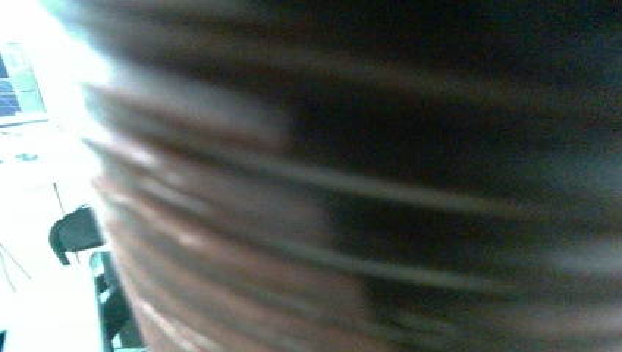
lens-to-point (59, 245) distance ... 0.87m
